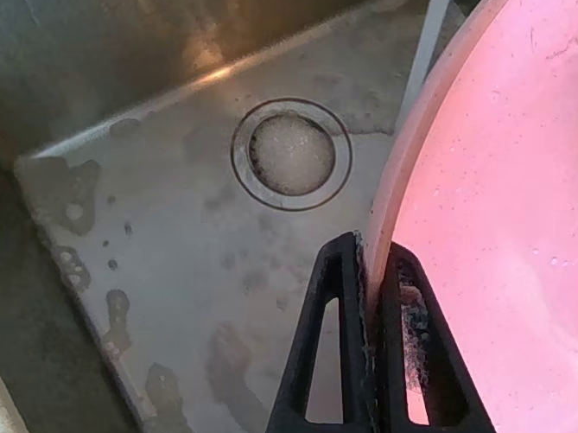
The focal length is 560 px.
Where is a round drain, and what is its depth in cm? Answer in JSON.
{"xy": [290, 143], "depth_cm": 55.1}
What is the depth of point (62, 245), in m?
0.498
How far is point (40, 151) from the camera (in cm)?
51.3
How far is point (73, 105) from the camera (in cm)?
48.9
